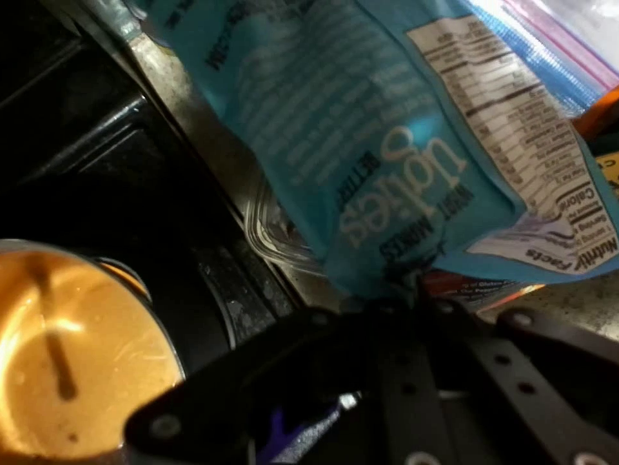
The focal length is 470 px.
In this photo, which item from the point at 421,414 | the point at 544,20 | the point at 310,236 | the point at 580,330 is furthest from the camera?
the point at 544,20

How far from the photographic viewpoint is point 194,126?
46.3 cm

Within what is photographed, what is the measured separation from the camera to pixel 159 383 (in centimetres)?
39.7

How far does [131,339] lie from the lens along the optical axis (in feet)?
1.325

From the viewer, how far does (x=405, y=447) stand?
0.072 meters

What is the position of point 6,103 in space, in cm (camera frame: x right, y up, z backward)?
(-22.4, 9.6, -34.6)

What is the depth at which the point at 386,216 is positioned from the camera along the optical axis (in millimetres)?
131

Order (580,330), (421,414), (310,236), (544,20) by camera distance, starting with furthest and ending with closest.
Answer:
1. (544,20)
2. (310,236)
3. (580,330)
4. (421,414)

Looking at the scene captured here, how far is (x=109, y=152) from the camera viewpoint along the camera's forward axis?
433mm

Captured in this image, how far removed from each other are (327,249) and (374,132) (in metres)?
0.036

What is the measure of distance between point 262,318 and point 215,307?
0.043 meters

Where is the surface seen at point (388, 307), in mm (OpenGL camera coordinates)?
(21, -20, -129)

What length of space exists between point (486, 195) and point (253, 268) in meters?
0.307

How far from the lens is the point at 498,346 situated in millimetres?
103

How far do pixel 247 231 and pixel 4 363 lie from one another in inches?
9.89

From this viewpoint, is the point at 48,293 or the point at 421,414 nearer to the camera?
the point at 421,414

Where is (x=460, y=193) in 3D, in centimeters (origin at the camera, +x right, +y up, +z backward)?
(4.2, 1.1, -13.1)

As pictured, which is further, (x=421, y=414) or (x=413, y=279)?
(x=413, y=279)

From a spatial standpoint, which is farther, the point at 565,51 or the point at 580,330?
the point at 565,51

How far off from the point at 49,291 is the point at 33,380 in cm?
7.9

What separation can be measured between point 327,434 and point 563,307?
0.435m

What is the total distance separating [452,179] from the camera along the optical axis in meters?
0.132

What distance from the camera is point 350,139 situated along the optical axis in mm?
134
